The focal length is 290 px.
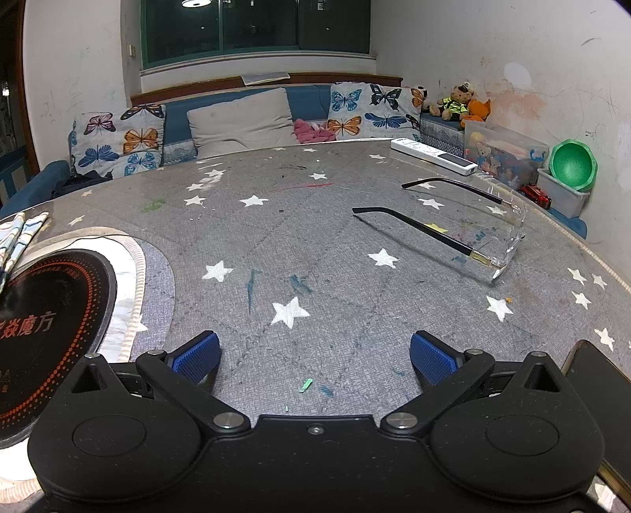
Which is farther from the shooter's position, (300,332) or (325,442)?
(300,332)

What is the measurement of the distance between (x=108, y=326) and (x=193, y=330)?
0.228ft

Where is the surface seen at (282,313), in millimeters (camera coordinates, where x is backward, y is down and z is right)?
(-182, 31, -21)

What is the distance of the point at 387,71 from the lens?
7.125 ft

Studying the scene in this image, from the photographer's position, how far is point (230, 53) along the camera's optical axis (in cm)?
194.5

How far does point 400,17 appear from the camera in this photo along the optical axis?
67.50 inches

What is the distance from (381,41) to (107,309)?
2.88 m

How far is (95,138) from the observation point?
47.39 inches

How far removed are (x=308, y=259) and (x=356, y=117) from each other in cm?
169.1

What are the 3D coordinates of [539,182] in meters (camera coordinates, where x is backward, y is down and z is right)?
(-1.115, -0.399, 1.103)

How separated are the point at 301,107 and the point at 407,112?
0.68 meters

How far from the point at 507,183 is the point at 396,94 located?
2.983 feet

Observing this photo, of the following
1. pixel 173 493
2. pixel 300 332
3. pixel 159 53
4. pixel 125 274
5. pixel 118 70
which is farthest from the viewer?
pixel 159 53

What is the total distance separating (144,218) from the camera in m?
0.28

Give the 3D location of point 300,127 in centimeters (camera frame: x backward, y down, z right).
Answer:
(-163.2, -81.2, -9.6)

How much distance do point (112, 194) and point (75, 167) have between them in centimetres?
143.8

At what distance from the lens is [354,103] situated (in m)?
1.64

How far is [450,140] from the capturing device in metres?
1.50

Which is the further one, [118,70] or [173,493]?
[118,70]

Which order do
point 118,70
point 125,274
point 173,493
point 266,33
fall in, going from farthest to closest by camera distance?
point 266,33 > point 118,70 > point 125,274 > point 173,493

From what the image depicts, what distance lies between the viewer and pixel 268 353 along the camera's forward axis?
0.516ft

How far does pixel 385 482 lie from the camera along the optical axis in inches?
1.57

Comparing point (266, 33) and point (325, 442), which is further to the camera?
point (266, 33)
